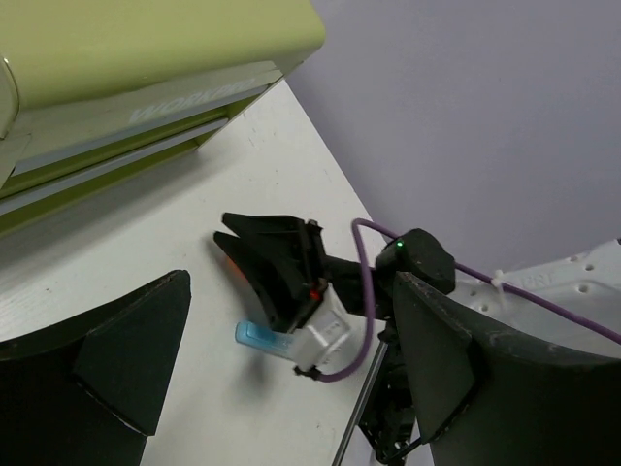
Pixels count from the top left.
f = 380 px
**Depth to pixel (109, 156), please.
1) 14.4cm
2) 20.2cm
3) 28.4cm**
3)

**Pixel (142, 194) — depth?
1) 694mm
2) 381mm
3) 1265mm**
2)

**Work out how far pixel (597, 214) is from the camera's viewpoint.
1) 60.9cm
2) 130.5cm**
1)

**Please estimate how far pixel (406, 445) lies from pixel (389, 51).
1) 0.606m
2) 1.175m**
1)

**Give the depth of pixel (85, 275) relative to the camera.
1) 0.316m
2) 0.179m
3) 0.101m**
1)

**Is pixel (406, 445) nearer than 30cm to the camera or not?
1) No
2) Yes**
1)

